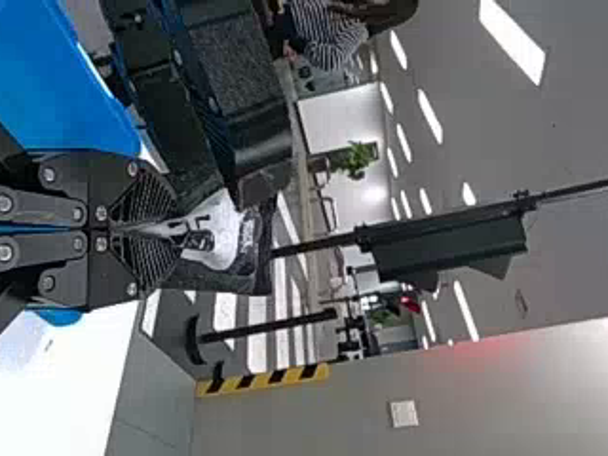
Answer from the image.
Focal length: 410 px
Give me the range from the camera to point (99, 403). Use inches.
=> About 20.7 inches
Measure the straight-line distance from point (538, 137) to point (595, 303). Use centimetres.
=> About 134.3 centimetres
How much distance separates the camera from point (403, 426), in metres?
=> About 2.065 metres
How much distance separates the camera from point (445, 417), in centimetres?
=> About 204.8 centimetres
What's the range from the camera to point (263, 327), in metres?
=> About 2.554 metres
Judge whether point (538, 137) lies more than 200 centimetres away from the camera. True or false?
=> True
